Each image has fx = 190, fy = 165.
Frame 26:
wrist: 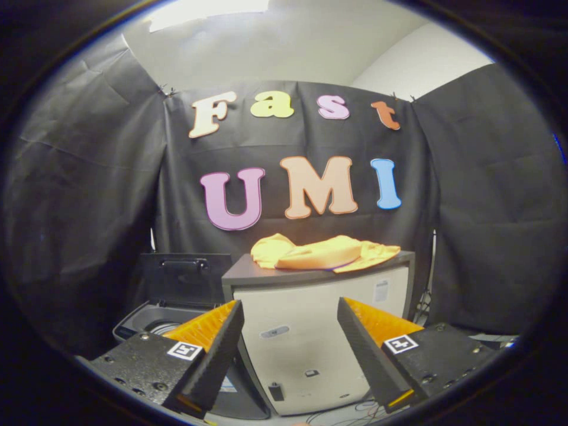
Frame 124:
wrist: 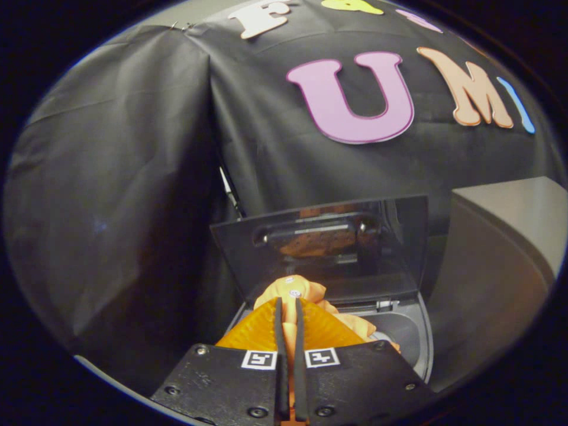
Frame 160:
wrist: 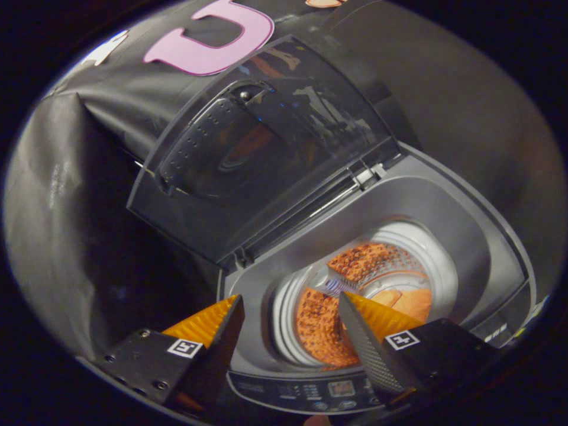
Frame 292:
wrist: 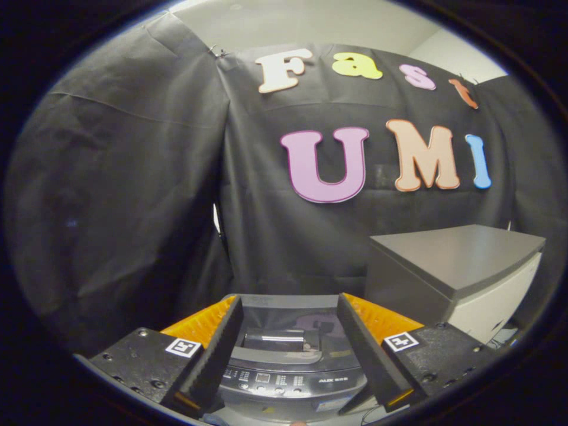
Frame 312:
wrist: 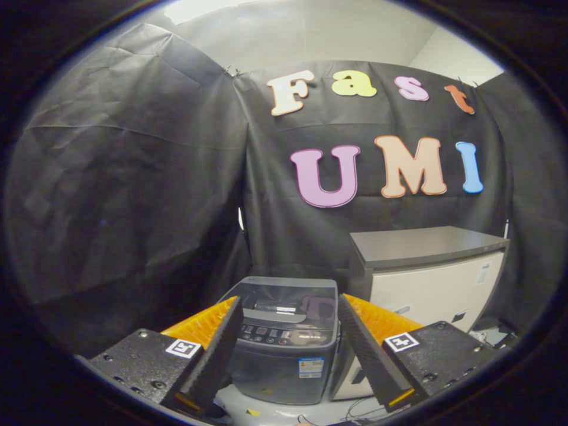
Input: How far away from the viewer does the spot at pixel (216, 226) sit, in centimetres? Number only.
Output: 66.6
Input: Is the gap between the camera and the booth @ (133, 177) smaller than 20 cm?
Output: no
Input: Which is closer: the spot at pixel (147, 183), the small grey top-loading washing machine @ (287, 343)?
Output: small grey top-loading washing machine @ (287, 343)
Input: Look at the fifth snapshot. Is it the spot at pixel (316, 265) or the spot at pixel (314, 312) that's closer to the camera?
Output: spot at pixel (314, 312)
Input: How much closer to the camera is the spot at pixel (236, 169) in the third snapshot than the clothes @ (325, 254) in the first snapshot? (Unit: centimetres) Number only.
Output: 8.3
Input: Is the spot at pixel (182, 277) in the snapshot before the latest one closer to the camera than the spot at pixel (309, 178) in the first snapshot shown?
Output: yes
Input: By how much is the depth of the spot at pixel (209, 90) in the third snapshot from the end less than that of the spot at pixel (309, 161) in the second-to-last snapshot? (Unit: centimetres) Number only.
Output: 50.7
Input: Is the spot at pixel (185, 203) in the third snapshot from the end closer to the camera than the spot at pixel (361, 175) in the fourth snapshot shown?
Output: yes
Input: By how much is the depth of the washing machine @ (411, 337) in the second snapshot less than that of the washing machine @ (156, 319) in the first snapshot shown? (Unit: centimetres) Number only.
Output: 26.7
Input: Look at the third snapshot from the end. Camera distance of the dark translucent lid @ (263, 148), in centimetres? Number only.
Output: 20.5
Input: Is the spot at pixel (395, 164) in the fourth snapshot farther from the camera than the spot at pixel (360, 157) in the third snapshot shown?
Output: yes
